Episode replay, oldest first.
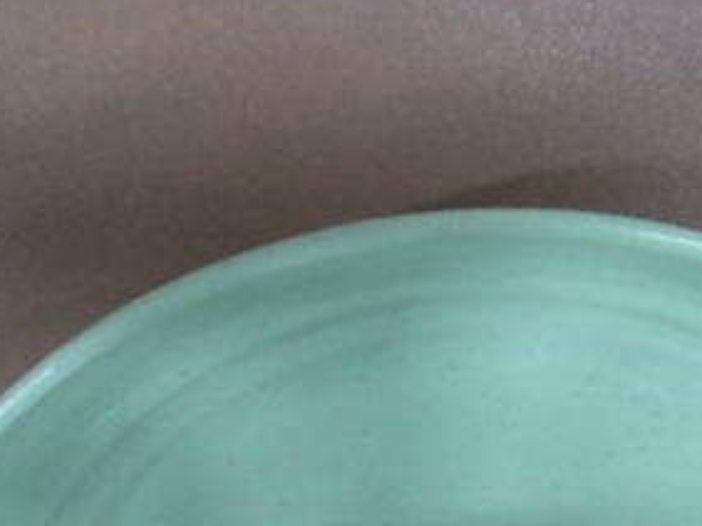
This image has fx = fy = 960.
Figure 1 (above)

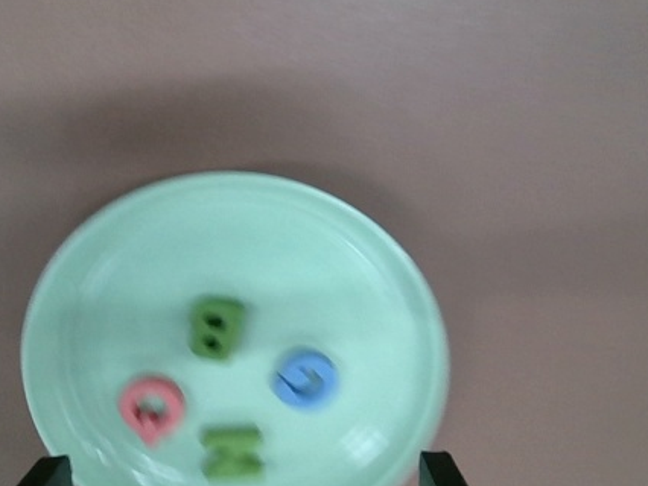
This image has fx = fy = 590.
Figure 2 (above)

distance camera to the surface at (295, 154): 11 inches
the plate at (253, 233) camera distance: 11 inches
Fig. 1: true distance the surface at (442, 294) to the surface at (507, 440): 1 inch
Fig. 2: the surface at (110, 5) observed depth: 10 inches
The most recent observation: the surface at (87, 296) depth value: 11 inches
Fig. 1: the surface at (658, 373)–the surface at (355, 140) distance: 2 inches
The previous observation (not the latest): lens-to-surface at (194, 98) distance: 6 inches
